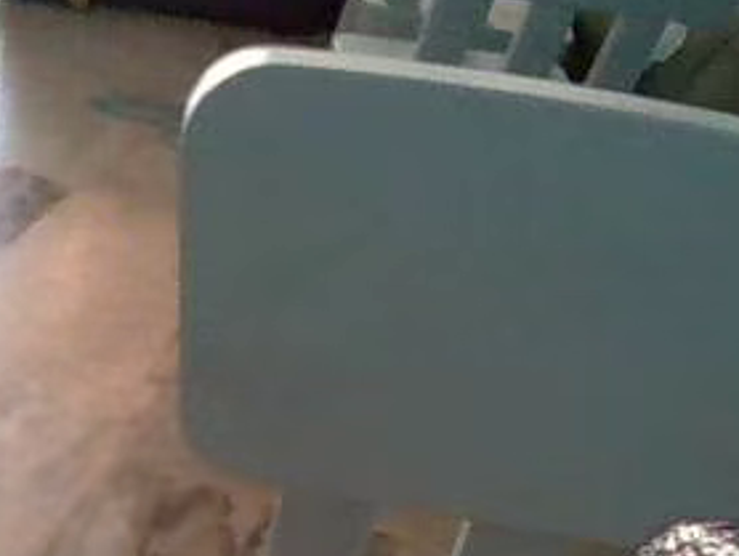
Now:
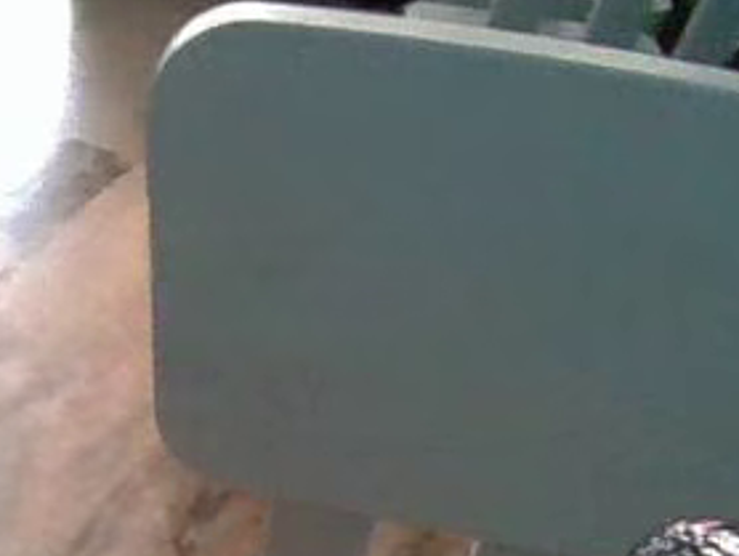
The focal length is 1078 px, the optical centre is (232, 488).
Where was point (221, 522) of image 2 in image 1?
[182, 533]
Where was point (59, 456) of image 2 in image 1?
[20, 474]
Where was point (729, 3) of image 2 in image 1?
[634, 36]
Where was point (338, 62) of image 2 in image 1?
[355, 100]
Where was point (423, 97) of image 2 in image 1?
[429, 130]
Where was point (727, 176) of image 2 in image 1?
[686, 196]
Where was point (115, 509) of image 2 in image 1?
[79, 523]
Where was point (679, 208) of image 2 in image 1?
[647, 224]
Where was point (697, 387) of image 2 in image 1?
[663, 378]
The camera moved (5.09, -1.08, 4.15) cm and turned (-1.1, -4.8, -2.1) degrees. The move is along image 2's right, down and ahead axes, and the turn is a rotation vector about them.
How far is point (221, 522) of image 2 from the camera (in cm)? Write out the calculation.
Match in image 1: (182, 533)
Lens distortion: small
With the camera's turn undone = (182, 533) rotated by (1.1, 4.8, 2.1) degrees = (271, 512)
Shift in x = 271 − 221 = 50 px
Pixels from centre = 271 − 232 = 39 px
Depth = (focal length × move right − pixels from centre × move ahead) ÷ shift = (1078 × 5.09 − 39 × 4.15) ÷ 50 = (5487.02 − 161.85) ÷ 50 = 5325.17 ÷ 50 = 106.5 cm
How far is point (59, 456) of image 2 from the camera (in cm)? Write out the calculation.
Match in image 1: (20, 474)
Lens distortion: small
With the camera's turn undone = (20, 474) rotated by (1.1, 4.8, 2.1) degrees = (113, 448)
Shift in x = 113 − 59 = 54 px
Pixels from centre = 113 − 232 = -119 px
Depth = (focal length × move right − pixels from centre × move ahead) ÷ shift = (1078 × 5.09 − (-119) × 4.15) ÷ 54 = (5487.02 − (-493.85)) ÷ 54 = 5980.87 ÷ 54 = 110.8 cm
